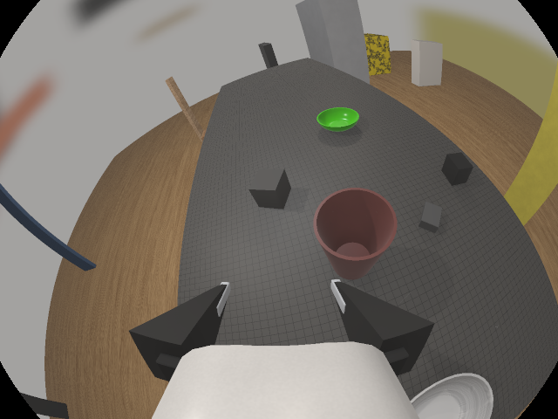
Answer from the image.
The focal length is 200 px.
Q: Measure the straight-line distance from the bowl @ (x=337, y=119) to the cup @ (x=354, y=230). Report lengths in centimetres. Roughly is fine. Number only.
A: 33
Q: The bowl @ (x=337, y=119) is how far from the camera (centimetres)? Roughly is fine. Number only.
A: 44
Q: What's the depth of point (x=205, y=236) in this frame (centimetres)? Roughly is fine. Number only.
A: 34
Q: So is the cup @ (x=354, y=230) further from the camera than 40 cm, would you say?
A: No
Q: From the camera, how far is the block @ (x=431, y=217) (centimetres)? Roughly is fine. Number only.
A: 22
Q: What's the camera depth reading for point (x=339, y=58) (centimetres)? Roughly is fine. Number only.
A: 93
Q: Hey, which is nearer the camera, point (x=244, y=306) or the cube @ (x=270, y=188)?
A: point (x=244, y=306)
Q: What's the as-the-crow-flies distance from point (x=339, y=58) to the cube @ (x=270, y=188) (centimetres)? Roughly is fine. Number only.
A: 117
